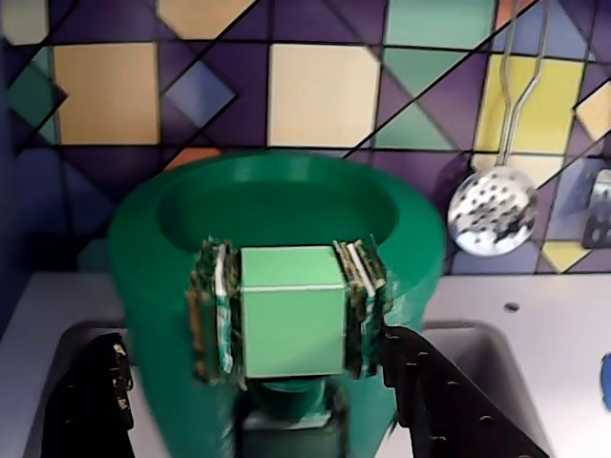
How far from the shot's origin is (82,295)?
36.2 cm

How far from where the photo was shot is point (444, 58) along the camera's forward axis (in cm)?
32.9

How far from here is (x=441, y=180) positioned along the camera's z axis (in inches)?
14.41

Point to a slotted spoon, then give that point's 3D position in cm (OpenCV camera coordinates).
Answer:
(491, 212), at (9.2, -0.8, 35.1)

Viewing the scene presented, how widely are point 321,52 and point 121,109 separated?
109 millimetres

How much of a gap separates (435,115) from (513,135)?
1.94 inches

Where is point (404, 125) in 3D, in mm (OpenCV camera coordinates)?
(42, -56, 345)

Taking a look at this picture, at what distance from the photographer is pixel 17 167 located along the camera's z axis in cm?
33.5

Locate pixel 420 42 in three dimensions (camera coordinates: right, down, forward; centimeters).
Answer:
(4.8, -9.6, 32.3)

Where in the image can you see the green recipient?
(163, 247)

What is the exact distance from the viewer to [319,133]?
0.34 m

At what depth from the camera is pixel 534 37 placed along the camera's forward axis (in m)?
0.33

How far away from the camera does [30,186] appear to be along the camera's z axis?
13.47 inches

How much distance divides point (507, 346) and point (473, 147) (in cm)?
11.4

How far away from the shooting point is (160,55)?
31.1 cm

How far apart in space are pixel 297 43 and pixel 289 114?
39 mm
